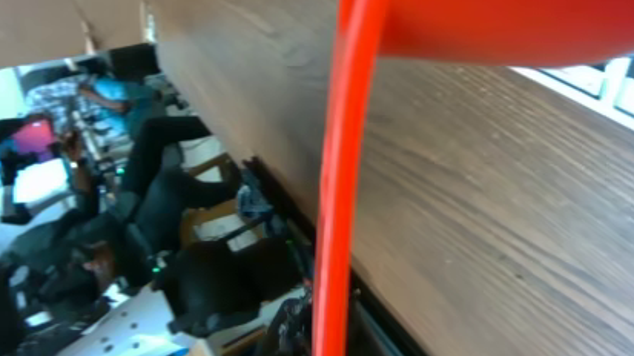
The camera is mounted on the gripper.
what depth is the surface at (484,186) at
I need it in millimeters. 322 mm
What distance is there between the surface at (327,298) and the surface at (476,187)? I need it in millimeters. 277 mm
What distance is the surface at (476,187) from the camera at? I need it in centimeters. 32.7 cm
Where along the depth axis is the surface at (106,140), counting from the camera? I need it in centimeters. 314.6 cm
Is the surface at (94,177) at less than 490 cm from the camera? yes
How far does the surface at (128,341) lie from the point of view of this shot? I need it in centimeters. 48.8 cm
